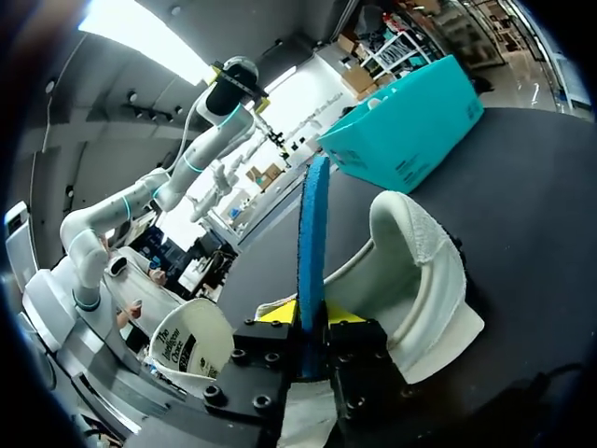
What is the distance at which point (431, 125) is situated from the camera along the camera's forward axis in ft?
0.787

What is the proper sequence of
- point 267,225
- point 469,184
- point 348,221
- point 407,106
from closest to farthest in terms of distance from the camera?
point 469,184
point 407,106
point 348,221
point 267,225

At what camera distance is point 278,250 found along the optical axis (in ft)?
1.805

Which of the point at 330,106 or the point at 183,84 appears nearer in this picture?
the point at 183,84

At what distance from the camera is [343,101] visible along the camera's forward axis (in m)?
3.689

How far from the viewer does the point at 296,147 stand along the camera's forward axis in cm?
361.1

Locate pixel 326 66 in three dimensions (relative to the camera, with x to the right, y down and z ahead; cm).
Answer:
(37.1, -394.7, 352.1)

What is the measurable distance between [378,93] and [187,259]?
297.8 centimetres

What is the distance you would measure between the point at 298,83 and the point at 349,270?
4.946 m

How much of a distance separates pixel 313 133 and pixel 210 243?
2.789m

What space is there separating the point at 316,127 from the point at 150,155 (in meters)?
3.820

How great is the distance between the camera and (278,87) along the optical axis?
365.9 centimetres

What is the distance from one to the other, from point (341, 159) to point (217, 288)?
15.866 ft

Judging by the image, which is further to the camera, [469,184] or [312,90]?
[312,90]

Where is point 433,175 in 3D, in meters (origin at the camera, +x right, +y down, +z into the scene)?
(0.195, -0.086, 0.262)

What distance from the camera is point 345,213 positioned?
1.330 ft

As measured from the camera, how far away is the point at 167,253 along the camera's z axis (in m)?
2.218

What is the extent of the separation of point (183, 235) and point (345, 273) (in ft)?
18.933

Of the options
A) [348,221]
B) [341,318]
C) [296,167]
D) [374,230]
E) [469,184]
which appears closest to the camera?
[341,318]

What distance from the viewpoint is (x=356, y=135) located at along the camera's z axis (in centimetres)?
25.7

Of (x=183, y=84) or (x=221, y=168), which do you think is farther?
(x=183, y=84)

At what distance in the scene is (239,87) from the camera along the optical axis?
279 millimetres

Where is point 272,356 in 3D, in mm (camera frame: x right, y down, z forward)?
(-15, 50, 65)
